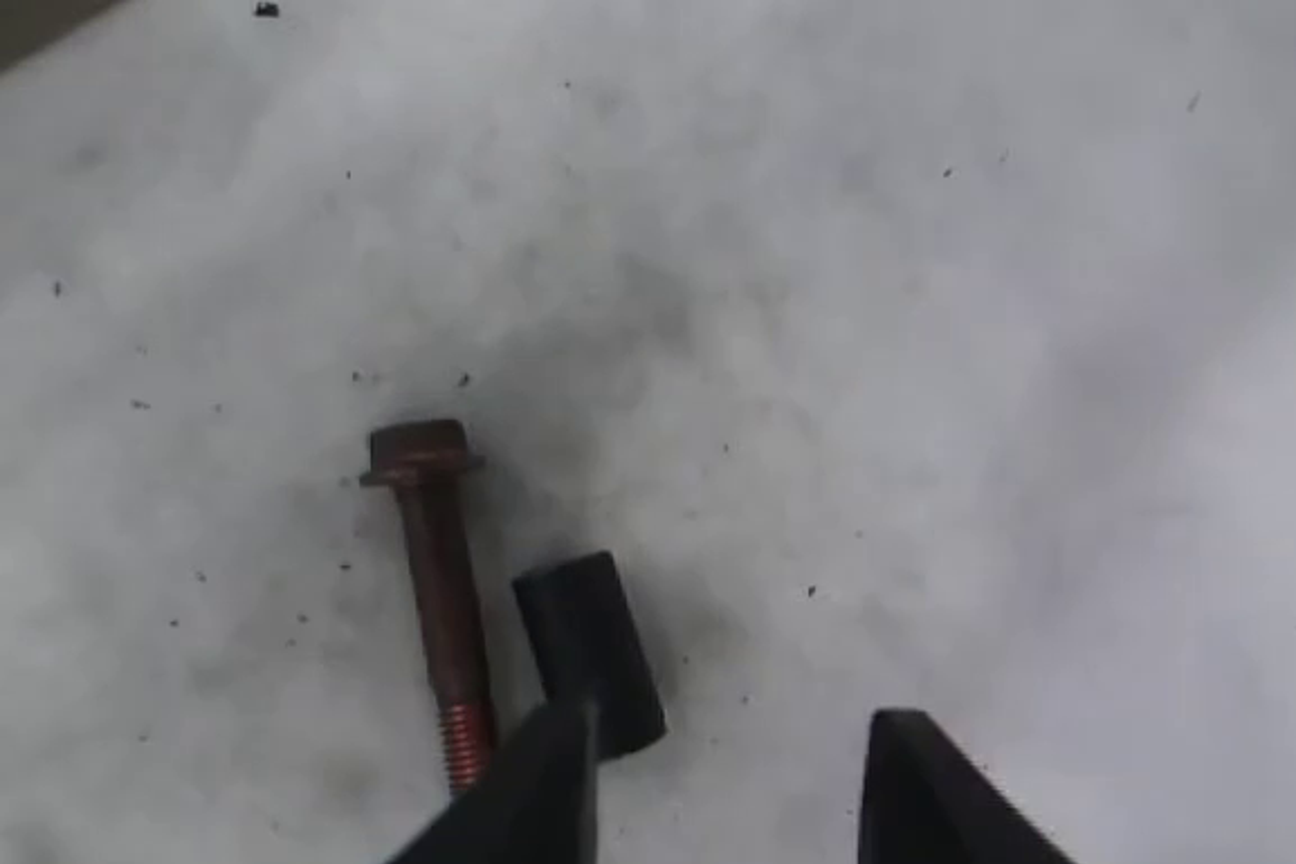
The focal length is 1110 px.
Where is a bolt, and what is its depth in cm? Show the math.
Location: (416, 458)
Edges: (406, 424), (494, 728)
Span in pixels = √((494 - 406)² + (728 - 424)²) = 316 px
Real span ≈ 5.3 cm
Depth = focal length × real span / span in pixels = 1110 × 5.3 / 316 = 18.6 cm
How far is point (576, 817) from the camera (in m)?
0.10
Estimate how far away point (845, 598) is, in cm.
21.3
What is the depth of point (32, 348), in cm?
18.0
